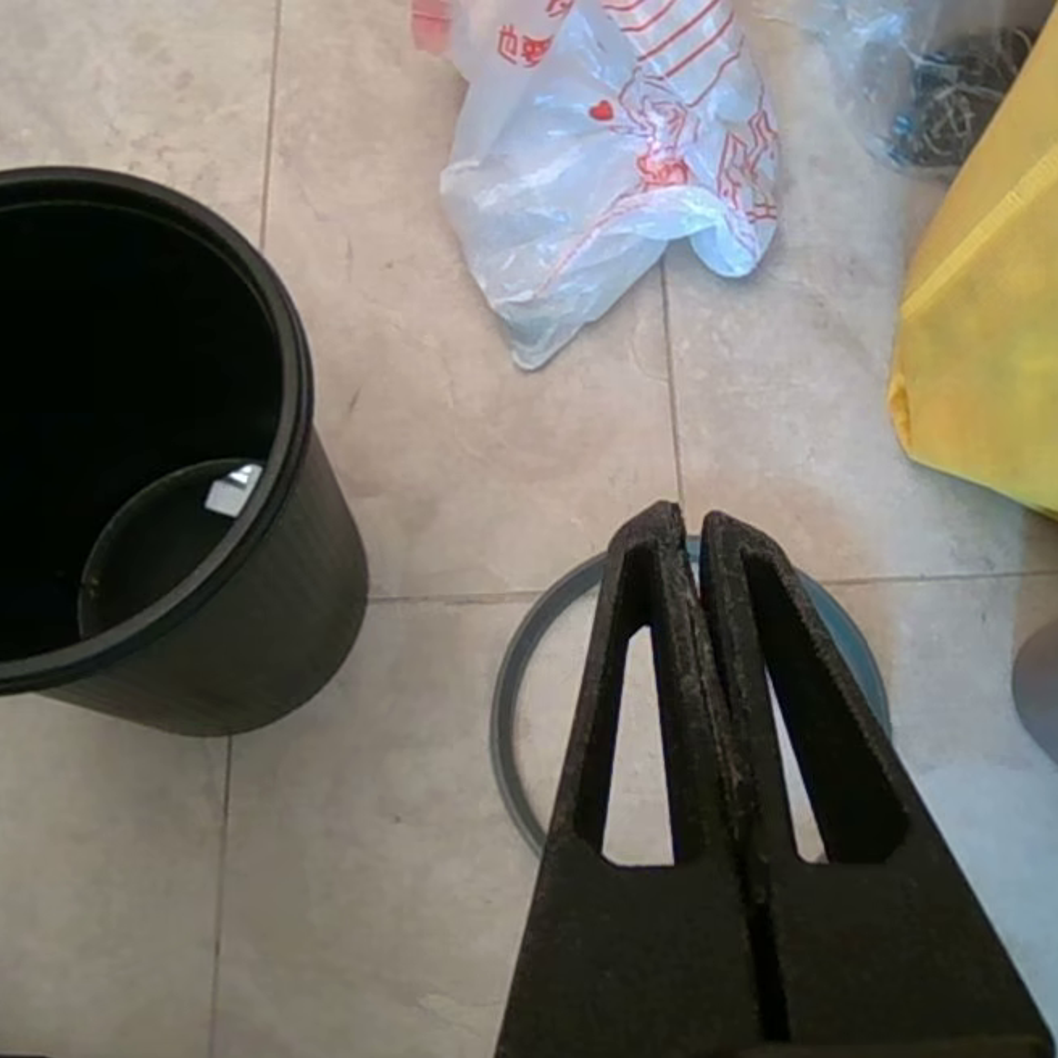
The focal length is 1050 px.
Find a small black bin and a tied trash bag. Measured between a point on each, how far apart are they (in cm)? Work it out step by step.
Small black bin: pixel (33, 510), depth ~ 64.1 cm
Tied trash bag: pixel (613, 142), depth ~ 71.0 cm
Difference across the image ~ 44.0 cm
Depth difference = 71.0 - 64.1 = 6.9 cm
Straight-line distance = sqrt(difference across the image**2 + depth difference**2) = sqrt(44.0**2 + 6.9**2) = 44.5 cm
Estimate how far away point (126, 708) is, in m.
0.54
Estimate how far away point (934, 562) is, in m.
0.72
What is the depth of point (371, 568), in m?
0.71
